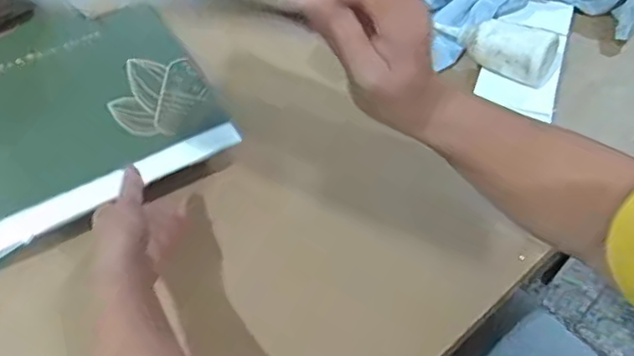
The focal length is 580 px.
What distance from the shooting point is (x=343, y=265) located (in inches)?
24.50

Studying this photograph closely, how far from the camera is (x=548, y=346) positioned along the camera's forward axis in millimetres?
635

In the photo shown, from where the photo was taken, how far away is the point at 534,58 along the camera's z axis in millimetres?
668

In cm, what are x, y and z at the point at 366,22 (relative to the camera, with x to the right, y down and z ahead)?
(2.8, -8.8, 32.9)

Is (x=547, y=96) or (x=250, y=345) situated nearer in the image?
(x=250, y=345)

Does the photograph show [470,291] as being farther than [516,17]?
No

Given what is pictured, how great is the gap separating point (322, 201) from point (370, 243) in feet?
0.225

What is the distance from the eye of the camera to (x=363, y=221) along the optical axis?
0.626 m

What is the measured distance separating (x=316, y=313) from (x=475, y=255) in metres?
0.175

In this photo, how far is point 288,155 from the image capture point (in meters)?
0.683

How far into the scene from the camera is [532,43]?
0.672 meters

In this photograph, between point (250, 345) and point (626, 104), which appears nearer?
point (250, 345)

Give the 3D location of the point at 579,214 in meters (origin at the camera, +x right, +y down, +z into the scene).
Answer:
(0.190, 0.026, 0.428)

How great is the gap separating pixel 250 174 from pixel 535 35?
1.193 ft

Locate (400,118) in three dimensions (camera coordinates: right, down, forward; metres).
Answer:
(0.054, -0.038, 0.374)

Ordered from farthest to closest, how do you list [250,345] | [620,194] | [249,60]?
[249,60] → [250,345] → [620,194]

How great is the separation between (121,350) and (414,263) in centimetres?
32.5

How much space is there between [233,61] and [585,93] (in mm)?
422

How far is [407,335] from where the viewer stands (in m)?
0.608

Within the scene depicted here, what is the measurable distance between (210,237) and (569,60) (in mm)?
492

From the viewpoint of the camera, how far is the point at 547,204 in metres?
0.430

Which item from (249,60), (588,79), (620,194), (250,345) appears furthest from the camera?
(588,79)

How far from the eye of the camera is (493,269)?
1.967 ft
